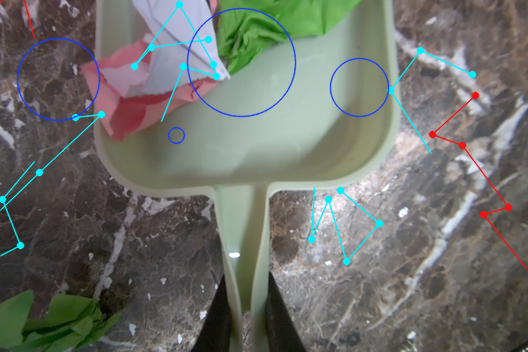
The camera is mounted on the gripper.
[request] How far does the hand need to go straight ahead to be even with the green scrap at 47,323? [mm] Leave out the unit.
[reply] 11
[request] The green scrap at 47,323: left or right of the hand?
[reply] left
